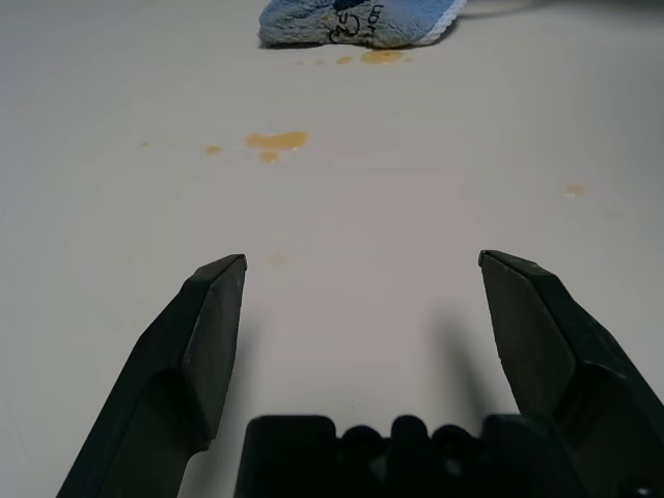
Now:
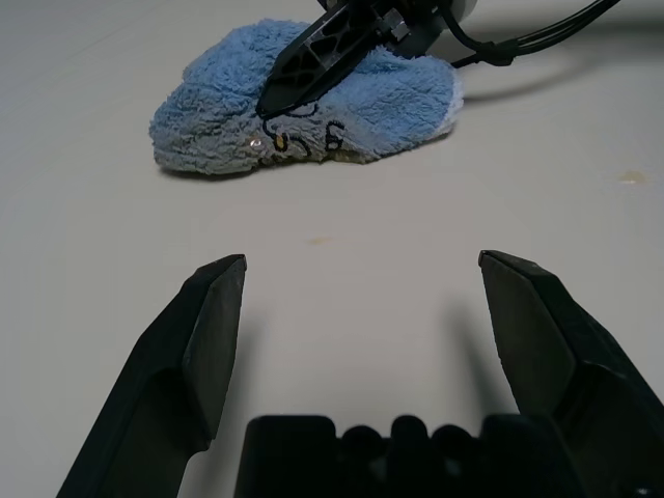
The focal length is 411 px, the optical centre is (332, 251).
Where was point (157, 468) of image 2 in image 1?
on the gripper
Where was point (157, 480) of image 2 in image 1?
on the gripper
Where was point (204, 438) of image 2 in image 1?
on the gripper
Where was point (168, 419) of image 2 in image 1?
on the gripper
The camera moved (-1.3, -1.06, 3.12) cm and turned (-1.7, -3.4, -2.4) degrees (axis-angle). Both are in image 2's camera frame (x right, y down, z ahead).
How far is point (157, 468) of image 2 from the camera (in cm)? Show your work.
Same point in image 1: it moves with the camera, so can't triangulate
Depth ≈ 6.8 cm
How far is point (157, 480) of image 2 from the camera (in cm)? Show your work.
Same point in image 1: it moves with the camera, so can't triangulate
Depth ≈ 6.8 cm
